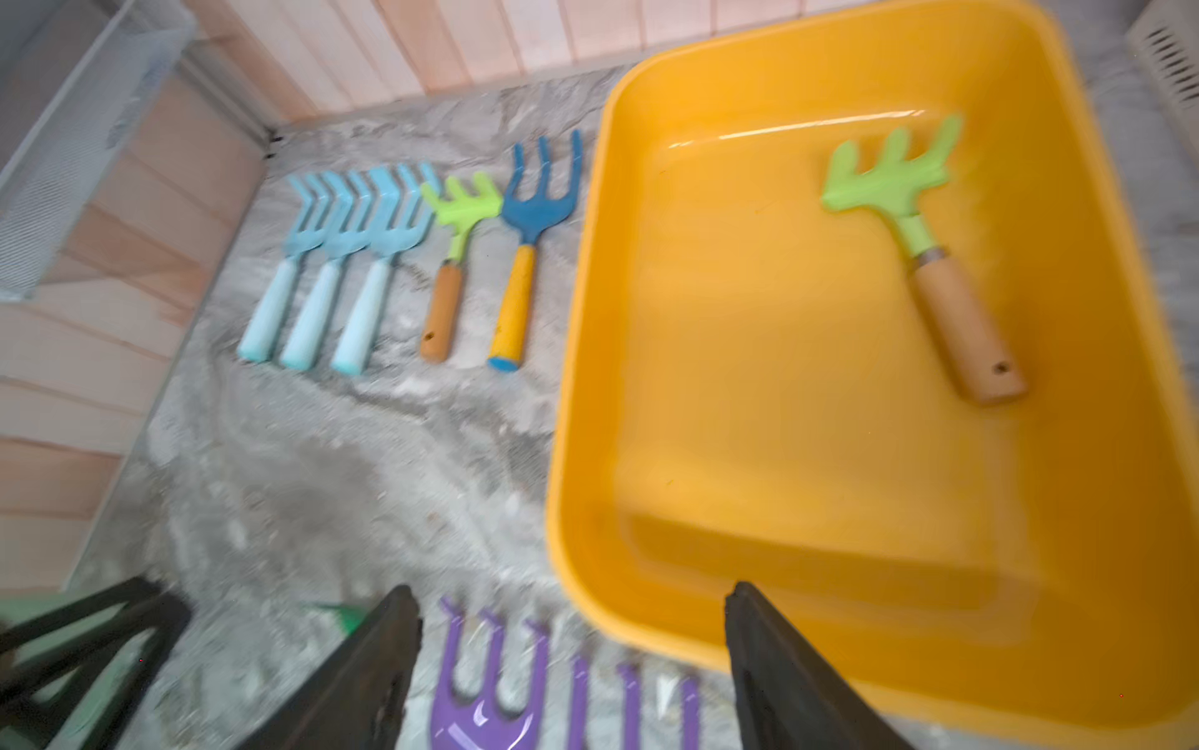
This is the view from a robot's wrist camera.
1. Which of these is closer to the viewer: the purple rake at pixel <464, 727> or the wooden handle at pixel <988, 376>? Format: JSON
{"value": "wooden handle"}
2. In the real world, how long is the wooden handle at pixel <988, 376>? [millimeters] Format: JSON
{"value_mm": 83}
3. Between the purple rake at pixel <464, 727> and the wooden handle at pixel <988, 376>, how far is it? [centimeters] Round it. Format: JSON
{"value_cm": 36}
